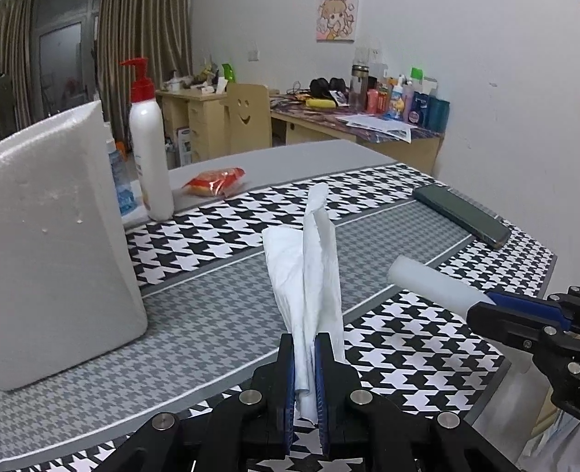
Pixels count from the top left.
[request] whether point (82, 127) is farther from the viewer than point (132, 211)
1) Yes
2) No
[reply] 2
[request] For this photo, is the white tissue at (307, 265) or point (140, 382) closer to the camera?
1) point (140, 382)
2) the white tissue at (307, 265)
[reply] 2
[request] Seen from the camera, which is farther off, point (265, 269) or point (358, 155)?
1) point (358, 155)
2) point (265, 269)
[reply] 1
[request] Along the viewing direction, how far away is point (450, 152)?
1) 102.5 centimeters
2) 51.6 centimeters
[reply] 1
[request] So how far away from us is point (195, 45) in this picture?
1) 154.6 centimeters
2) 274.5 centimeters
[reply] 2
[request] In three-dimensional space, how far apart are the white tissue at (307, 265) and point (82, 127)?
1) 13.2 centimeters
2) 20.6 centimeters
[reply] 1
